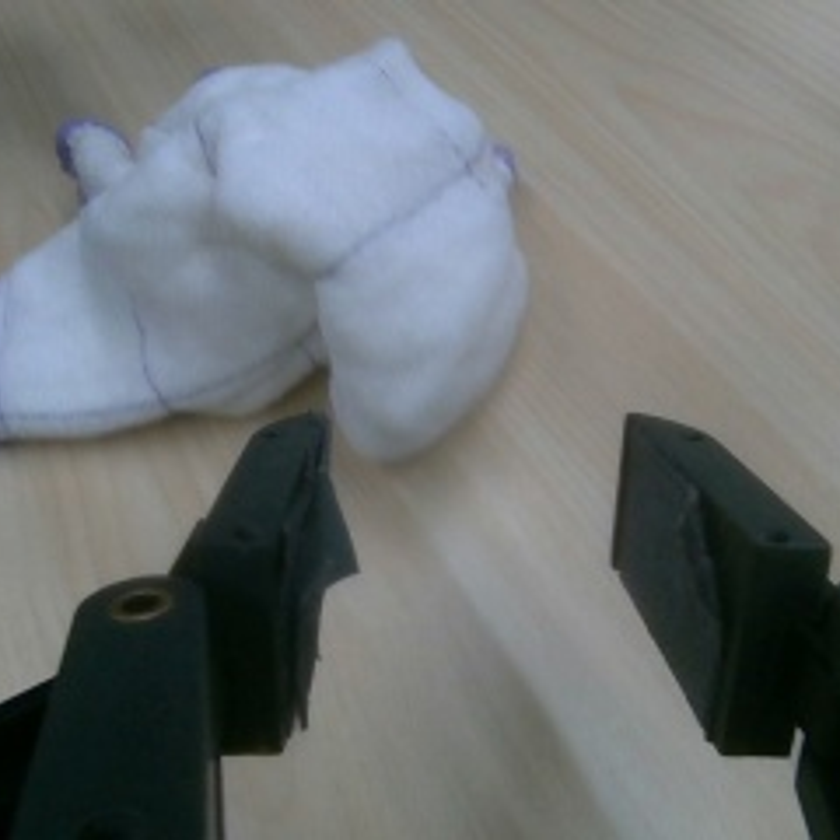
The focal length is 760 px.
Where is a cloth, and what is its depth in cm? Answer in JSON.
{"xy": [285, 246], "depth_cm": 13.5}
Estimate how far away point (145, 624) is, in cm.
6.3
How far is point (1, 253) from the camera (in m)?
0.199
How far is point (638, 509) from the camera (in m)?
0.094
